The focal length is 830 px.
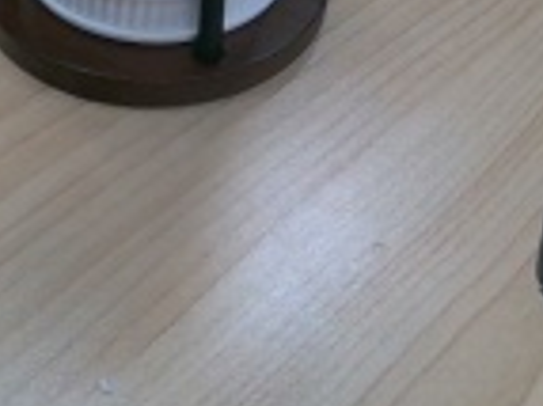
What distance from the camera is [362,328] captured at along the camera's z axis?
0.622 ft

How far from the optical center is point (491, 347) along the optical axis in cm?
19.1

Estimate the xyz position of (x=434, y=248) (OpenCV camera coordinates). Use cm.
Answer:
(3.9, 1.1, 20.5)

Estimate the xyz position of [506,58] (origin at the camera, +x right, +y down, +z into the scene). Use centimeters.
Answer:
(6.9, -4.3, 25.0)

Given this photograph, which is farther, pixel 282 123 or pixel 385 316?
pixel 282 123

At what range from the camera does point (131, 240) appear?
196 millimetres

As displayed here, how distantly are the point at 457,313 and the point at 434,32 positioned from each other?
0.10 m

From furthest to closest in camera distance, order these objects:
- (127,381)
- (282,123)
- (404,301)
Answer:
(282,123) > (404,301) > (127,381)

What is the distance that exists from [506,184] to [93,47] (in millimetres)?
115

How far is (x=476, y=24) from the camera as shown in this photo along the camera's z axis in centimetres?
25.9

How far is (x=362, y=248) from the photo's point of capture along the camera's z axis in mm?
202

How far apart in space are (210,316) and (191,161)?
4.5cm

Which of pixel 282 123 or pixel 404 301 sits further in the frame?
pixel 282 123

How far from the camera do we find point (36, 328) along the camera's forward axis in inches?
7.05

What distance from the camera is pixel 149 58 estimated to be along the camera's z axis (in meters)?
0.22

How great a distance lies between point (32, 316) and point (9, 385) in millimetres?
17

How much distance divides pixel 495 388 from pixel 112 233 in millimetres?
93

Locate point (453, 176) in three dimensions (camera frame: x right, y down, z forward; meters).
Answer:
(0.047, -0.007, 0.220)

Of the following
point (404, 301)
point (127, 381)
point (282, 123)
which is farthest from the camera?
point (282, 123)

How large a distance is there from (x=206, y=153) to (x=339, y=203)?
3.6cm

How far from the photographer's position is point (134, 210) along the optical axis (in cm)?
20.1

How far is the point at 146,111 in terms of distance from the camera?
22.1cm
